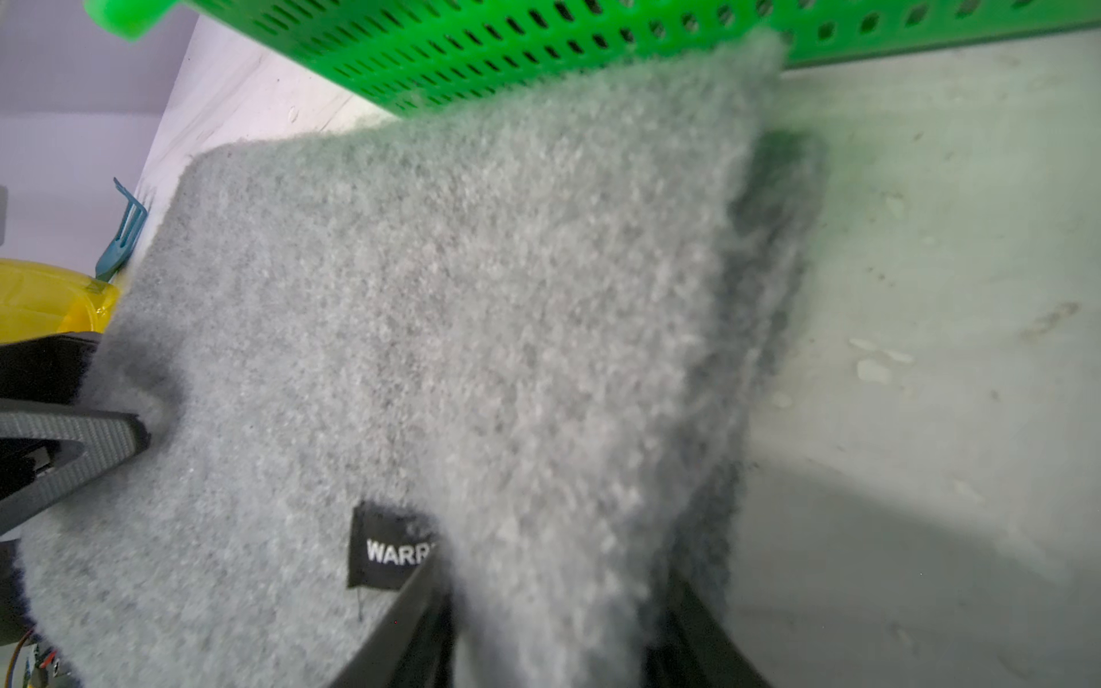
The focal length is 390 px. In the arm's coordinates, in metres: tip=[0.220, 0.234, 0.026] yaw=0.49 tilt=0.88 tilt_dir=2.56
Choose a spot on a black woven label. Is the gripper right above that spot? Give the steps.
Black woven label: at (387, 548)
Where the gripper would land: (572, 547)
Error right in the image: about -0.043 m
Error up in the image: about -0.001 m
Image right, in the arm's axes = (cos(yaw), sin(yaw)) = (cos(0.49), sin(0.49)) = (0.882, 0.471)
Image up, in the arm's axes = (-sin(yaw), cos(yaw)) = (-0.471, 0.882)
Move = error right * image right + error up * image up = -0.043 * (0.882, 0.471) + (-0.001) * (-0.471, 0.882) = (-0.037, -0.021) m
Goal = tip + move = (0.220, 0.234) + (-0.037, -0.021) = (0.183, 0.213) m
Distance to move = sqrt((-0.037)^2 + (-0.021)^2) = 0.043 m
Lined up (within 0.02 m)? 0.043 >= 0.02, so no
